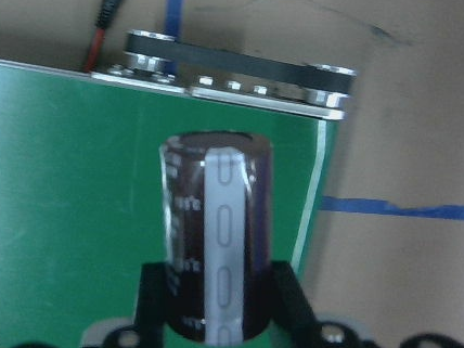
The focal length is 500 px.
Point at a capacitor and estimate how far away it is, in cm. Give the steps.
Position in the image: (216, 172)
Edge pixels: (216, 131), (216, 345)
Size in pixels = 345 - 131 = 214 px
Physical size: about 5.5 cm
Depth = focal length * physical size / size in pixels = 500 * 5.5 / 214 = 12.9 cm
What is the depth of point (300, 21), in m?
0.310
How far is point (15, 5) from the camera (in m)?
0.303
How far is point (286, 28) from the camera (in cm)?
31.0
